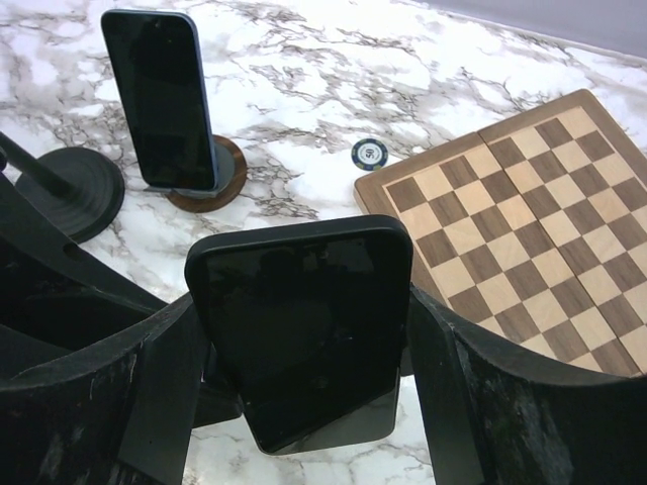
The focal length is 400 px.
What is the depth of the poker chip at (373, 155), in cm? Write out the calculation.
Physical size ≈ 4.0 cm
Edges: (351, 155), (387, 155)
Apparent size = 387 − 351 = 36 px
Distance from the camera = focal length × physical size / apparent size = 400 × 4.0 / 36 = 44.4 cm
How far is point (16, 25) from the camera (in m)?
0.505
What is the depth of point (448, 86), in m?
0.468
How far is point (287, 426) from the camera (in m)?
0.179
